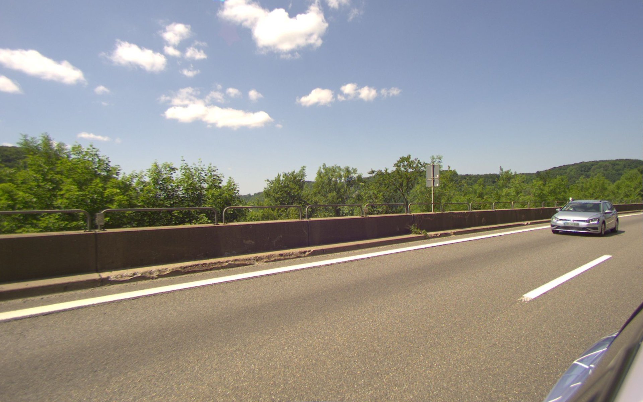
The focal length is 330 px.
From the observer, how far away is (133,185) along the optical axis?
11585 mm

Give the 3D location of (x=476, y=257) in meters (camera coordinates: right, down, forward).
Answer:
(3.99, 1.45, 8.33)

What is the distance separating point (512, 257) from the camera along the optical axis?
27.4ft

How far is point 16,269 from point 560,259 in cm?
1116

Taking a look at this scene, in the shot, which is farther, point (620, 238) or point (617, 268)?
point (620, 238)

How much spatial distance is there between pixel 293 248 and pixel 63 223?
6.89m

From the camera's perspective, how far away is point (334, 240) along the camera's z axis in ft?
32.5

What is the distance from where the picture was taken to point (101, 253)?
6167 millimetres

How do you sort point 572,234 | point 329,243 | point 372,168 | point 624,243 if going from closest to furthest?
point 329,243 < point 624,243 < point 572,234 < point 372,168

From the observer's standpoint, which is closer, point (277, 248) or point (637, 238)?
point (277, 248)

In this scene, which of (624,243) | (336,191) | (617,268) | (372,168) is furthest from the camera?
(372,168)

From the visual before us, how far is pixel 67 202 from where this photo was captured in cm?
970

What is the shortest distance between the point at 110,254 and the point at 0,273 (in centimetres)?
150

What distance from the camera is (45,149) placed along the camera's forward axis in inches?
488

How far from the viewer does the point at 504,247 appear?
991 cm

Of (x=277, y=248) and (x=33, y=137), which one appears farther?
(x=33, y=137)

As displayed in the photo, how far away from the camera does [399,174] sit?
92.4ft

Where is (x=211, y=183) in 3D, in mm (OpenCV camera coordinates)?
(-4419, -556, 13872)

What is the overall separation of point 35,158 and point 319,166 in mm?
21089

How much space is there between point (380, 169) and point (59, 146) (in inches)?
938

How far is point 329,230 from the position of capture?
9791 mm

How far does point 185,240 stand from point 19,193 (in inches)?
284

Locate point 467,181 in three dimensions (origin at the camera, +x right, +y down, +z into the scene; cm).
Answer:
(1334, -136, 2946)
